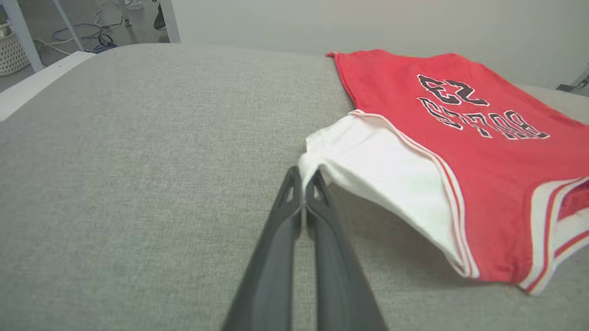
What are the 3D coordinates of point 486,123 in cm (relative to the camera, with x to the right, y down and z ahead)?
(23.3, -4.1, 26.6)

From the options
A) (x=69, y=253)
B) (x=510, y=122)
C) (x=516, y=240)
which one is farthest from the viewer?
(x=510, y=122)

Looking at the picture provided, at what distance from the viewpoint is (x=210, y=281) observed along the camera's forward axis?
13.7 centimetres

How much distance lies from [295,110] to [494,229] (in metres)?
0.204

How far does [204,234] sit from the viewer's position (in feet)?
0.502

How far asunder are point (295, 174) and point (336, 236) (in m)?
0.034

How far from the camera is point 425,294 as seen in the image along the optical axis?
14.4cm

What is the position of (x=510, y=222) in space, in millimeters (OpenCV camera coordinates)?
(171, 52, 170)

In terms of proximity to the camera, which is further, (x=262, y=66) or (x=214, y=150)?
(x=262, y=66)

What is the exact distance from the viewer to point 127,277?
0.133 meters

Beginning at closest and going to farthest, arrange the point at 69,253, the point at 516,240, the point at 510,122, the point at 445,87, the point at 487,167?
the point at 69,253
the point at 516,240
the point at 487,167
the point at 510,122
the point at 445,87

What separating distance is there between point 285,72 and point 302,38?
0.338 meters

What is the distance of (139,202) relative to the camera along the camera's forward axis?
0.533 feet

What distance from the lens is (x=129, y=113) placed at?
224mm

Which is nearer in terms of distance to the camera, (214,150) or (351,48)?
(214,150)

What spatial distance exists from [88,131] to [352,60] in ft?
1.131

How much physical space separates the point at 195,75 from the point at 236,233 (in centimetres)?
21.6

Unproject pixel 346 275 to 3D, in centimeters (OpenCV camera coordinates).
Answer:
(1.4, 3.2, 5.9)

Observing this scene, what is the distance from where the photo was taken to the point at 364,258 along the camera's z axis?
0.153 m

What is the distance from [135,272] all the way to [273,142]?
140 millimetres

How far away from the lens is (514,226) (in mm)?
168

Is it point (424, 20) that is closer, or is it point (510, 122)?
point (510, 122)

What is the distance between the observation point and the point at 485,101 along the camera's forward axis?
1.014 feet
